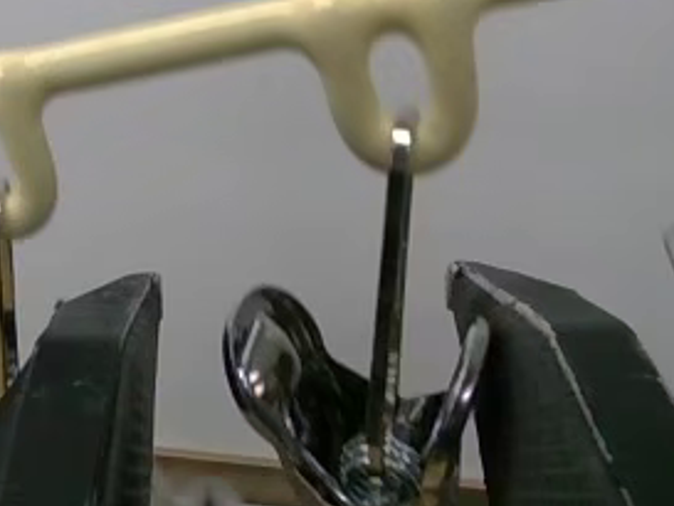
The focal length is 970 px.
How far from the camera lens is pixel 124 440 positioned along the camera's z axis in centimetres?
7.5

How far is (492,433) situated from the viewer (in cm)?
9.8

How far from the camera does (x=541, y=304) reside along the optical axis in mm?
89

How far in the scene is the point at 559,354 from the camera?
0.081m

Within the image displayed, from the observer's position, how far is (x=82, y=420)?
7.1 centimetres

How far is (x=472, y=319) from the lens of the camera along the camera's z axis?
10.2 centimetres

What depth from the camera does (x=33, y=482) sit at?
0.066m

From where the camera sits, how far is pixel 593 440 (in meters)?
0.072

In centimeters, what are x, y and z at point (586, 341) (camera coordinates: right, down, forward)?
(2.0, 0.7, 8.2)

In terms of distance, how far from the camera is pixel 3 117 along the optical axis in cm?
12.7

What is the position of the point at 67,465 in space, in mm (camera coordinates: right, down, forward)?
(-19, 15, 67)

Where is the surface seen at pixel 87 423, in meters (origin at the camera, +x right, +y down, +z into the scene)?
(-0.018, 0.013, 0.071)
